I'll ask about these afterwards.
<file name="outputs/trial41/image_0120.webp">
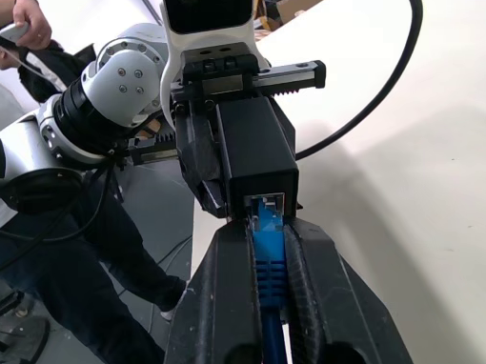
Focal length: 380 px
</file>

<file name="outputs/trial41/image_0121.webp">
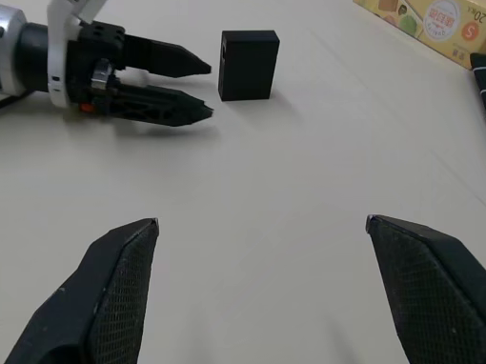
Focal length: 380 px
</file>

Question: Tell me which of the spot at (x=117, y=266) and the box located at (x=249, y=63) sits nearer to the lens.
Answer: The spot at (x=117, y=266).

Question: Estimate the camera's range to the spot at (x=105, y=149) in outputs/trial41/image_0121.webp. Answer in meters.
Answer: 0.261 meters.

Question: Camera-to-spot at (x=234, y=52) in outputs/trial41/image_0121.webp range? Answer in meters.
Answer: 0.296 meters.

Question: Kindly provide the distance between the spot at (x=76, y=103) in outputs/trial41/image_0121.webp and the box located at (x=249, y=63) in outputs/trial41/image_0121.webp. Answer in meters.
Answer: 0.141 meters.

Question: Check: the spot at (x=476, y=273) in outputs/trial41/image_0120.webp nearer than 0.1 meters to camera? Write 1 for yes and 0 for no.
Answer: 0

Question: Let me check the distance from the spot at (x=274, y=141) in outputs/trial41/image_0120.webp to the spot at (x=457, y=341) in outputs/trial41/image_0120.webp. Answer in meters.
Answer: 0.131 meters.

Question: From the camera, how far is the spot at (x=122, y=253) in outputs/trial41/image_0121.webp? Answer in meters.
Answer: 0.074 meters.

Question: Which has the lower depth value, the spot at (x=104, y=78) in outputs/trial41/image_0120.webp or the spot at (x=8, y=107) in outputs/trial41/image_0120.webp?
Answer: The spot at (x=104, y=78) in outputs/trial41/image_0120.webp.

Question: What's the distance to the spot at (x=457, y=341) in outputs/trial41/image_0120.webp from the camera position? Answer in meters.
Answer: 0.165 meters.

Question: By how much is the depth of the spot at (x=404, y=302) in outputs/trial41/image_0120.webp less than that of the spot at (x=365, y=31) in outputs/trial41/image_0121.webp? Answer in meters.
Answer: 0.286 meters.

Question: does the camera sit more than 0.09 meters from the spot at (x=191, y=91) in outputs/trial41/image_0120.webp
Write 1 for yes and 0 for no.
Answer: 1

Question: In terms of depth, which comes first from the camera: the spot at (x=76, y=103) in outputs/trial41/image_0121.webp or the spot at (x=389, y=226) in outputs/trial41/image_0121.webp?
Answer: The spot at (x=389, y=226) in outputs/trial41/image_0121.webp.

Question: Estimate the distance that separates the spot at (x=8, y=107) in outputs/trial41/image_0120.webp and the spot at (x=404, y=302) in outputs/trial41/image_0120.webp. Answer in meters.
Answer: 0.895 meters.

